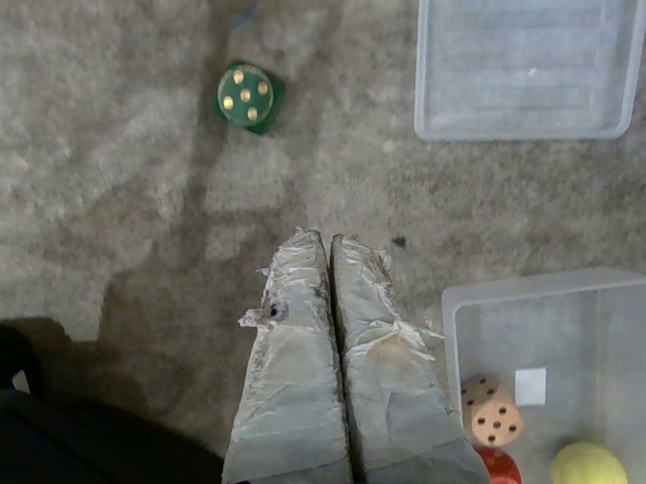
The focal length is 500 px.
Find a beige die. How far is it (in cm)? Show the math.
Location: (491, 412)
Edge pixels: (474, 378), (504, 445)
Apparent size = sqrt((504 - 474)^2 + (445 - 378)^2) = 73 px
Real size ≈ 6.7 cm
Depth = focal length * real size / apparent size = 500 * 6.7 / 73 = 45.9 cm
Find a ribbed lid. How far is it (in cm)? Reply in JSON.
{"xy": [527, 68], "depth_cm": 42.7}
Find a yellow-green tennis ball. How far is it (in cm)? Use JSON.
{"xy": [589, 476], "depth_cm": 47.0}
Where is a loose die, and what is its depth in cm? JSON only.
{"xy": [249, 95], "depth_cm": 40.1}
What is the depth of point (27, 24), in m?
0.445
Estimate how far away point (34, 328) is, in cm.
52.4
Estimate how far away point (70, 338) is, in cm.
52.4
